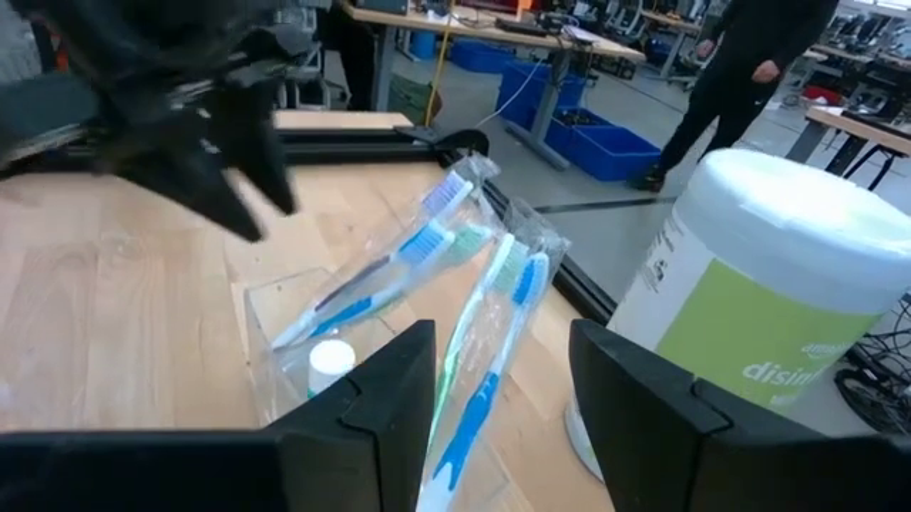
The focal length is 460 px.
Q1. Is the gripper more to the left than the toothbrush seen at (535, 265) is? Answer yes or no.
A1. yes

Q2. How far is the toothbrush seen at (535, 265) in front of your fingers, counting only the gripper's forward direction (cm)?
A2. ~11.0 cm

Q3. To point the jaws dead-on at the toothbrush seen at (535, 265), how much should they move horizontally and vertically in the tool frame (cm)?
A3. 2.7 cm right; 2.5 cm down

